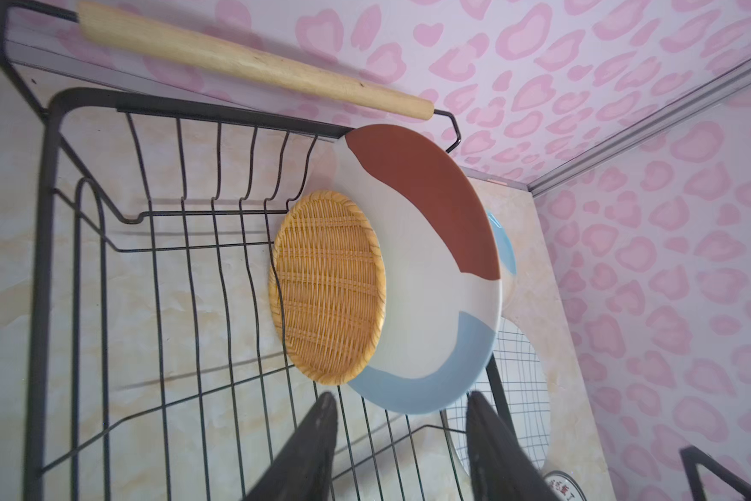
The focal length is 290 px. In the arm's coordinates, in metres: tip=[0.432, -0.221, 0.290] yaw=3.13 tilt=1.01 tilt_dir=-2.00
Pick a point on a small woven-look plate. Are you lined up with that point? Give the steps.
Small woven-look plate: at (328, 286)
Spot straight below the gripper: (253, 392)
Offset right in the picture ≈ 0.040 m
Offset up in the picture ≈ 0.093 m
Picture right, in the arm's axes = (cos(yaw), sin(yaw)) = (cos(3.13), sin(3.13)) = (-1.000, 0.012)
Picture up, in the arm's axes = (-sin(yaw), cos(yaw)) = (-0.012, -1.000)
Move = offset right × picture right + offset up × picture up = 0.040 × (-1.000, 0.012) + 0.093 × (-0.012, -1.000) = (-0.041, -0.093) m
New position = tip + move = (0.432, -0.221) + (-0.041, -0.093) = (0.391, -0.314) m
Length of the move = √((-0.041)² + (-0.093)²) = 0.102 m
Lined up (within 0.02 m)? 0.102 ≥ 0.02, so no
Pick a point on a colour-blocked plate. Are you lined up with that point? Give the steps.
Colour-blocked plate: at (426, 262)
Spot straight below the gripper: (253, 392)
Offset right in the picture ≈ 0.085 m
Offset up in the picture ≈ 0.092 m
Picture right, in the arm's axes = (cos(yaw), sin(yaw)) = (cos(3.13), sin(3.13)) = (-1.000, 0.012)
Picture up, in the arm's axes = (-sin(yaw), cos(yaw)) = (-0.012, -1.000)
Move = offset right × picture right + offset up × picture up = 0.085 × (-1.000, 0.012) + 0.092 × (-0.012, -1.000) = (-0.086, -0.091) m
New position = tip + move = (0.432, -0.221) + (-0.086, -0.091) = (0.346, -0.312) m
Length of the move = √((-0.086)² + (-0.091)²) = 0.125 m
Lined up (within 0.02 m)? 0.125 ≥ 0.02, so no
